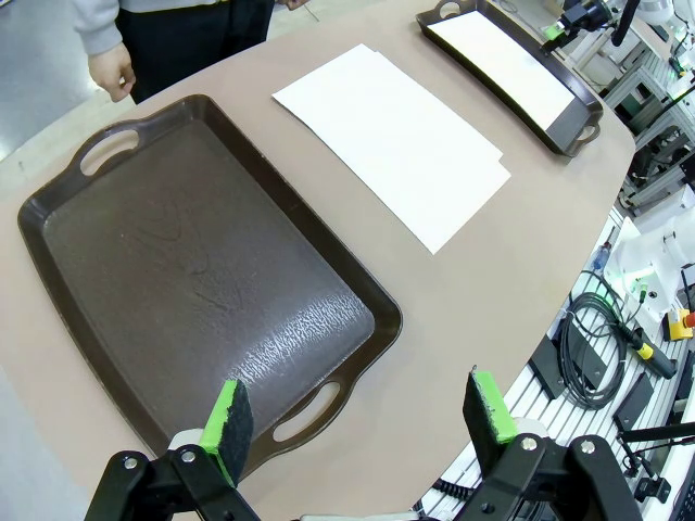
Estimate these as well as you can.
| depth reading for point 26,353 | 0.318 meters |
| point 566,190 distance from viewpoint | 0.591 meters |
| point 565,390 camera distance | 0.622 meters |
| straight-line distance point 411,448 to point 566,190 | 0.489 meters |
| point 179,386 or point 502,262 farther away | point 502,262 |
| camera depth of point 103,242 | 0.379 meters |
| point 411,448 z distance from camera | 0.393 meters |
